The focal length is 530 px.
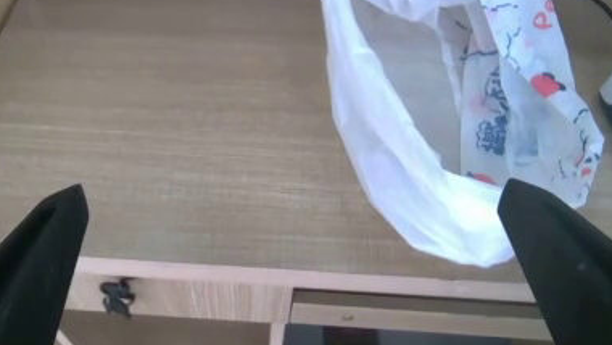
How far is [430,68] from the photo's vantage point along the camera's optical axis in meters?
0.547

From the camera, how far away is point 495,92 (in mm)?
514

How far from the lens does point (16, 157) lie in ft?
1.420

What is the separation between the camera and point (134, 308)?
1.625 feet

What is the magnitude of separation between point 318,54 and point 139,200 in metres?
0.244

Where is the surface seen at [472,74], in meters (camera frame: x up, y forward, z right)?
(0.090, 0.534, 0.155)

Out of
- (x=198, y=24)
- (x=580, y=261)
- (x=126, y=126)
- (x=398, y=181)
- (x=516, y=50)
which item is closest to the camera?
(x=580, y=261)

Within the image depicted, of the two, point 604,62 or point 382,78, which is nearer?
point 382,78

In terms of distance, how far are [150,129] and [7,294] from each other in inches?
15.67

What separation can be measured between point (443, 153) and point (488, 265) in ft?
0.429

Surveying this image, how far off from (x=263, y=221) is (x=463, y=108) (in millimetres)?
222

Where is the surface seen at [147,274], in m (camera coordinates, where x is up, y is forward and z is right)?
(-0.080, 0.398, -0.124)

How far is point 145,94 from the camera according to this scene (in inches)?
19.47

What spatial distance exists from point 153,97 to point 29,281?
0.425 meters

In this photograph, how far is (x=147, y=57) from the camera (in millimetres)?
527

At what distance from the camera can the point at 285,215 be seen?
424 mm

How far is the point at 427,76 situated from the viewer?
539 mm

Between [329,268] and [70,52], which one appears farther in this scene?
[70,52]

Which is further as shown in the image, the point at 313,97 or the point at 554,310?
the point at 313,97

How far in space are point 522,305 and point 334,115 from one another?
242mm

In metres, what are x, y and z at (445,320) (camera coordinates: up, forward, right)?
(-0.139, 0.505, 0.129)

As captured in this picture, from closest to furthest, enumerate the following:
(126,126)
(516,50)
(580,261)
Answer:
(580,261) → (126,126) → (516,50)

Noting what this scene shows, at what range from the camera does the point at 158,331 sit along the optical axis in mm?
932
